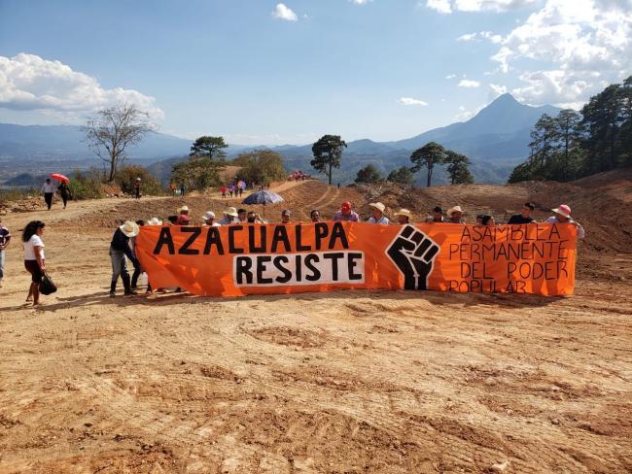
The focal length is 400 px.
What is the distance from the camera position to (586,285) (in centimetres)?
1038

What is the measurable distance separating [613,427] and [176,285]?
307 inches

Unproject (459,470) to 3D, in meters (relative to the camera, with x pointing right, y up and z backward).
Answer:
(1.25, -2.04, -3.52)

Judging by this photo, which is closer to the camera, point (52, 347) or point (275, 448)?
point (275, 448)

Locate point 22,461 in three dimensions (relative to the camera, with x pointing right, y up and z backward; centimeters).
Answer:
(-268, -206, -368)

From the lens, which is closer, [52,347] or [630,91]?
[52,347]

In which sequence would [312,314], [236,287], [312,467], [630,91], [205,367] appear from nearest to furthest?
[312,467]
[205,367]
[312,314]
[236,287]
[630,91]

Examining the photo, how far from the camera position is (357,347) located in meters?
6.11

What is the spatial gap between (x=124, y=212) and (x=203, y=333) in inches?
660

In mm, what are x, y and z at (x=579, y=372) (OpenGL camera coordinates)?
(3457, -1783, -5289)

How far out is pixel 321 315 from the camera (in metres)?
7.55

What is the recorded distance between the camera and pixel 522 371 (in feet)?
17.4

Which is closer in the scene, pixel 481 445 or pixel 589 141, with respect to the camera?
pixel 481 445

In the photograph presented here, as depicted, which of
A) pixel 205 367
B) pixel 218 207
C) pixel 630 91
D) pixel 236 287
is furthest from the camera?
pixel 630 91

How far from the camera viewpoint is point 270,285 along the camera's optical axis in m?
9.00

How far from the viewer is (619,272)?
11688mm

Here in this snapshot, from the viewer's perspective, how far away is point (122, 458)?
3.70 m

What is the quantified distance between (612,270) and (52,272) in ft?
54.1

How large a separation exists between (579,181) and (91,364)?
45130mm

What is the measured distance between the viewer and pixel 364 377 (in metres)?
5.14

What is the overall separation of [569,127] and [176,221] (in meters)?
65.4

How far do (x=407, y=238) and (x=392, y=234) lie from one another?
1.20 feet

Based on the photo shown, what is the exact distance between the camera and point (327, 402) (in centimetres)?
456
